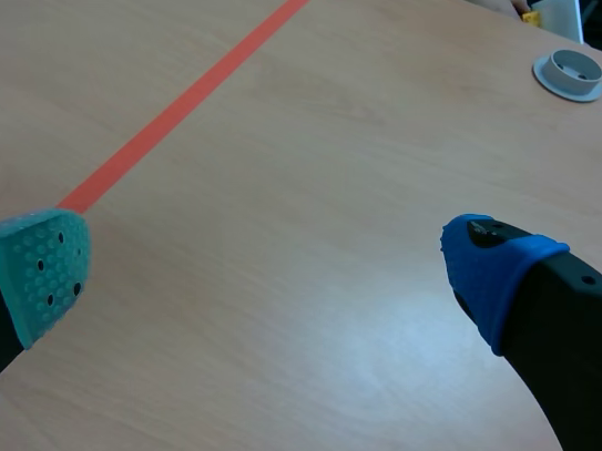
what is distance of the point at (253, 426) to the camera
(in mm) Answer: 254mm.
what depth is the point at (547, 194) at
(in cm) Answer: 38.5cm.
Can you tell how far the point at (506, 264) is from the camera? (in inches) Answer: 3.4in.
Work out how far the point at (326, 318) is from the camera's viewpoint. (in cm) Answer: 29.5cm.
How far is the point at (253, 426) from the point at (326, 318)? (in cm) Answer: 8.2cm.
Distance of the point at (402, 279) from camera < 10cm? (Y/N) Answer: N.
